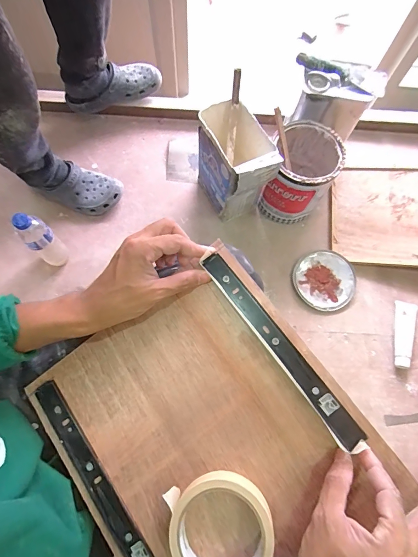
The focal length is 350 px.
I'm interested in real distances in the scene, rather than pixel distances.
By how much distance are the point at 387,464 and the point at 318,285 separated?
0.54 metres

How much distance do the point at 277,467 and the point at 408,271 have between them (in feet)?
2.34

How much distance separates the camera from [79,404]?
0.38 m

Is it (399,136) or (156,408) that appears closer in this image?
(156,408)

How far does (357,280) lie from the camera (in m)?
0.83

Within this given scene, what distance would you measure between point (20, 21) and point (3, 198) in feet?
1.24

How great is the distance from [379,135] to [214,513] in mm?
959

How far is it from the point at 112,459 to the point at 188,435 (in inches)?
3.32

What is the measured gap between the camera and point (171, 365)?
0.38m

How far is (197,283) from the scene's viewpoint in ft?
1.25

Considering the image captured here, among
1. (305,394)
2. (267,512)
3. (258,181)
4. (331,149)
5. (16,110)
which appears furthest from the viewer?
(331,149)

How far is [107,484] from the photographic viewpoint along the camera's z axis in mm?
356

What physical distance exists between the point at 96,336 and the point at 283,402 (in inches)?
8.52

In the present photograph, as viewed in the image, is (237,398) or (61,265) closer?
(237,398)

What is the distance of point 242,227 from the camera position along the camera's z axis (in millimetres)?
884

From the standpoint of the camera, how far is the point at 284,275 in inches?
33.26

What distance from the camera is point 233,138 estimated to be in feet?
2.50

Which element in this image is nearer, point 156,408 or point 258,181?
point 156,408

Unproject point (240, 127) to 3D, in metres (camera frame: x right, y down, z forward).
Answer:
(0.067, -0.321, 0.735)

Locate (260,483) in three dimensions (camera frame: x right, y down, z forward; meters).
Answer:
(0.050, 0.200, 0.337)

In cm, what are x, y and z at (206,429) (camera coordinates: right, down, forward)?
(-0.3, 15.6, 35.7)

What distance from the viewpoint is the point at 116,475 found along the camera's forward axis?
1.172 ft

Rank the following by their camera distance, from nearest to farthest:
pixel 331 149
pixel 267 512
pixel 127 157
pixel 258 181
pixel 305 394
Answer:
pixel 267 512 → pixel 305 394 → pixel 258 181 → pixel 331 149 → pixel 127 157
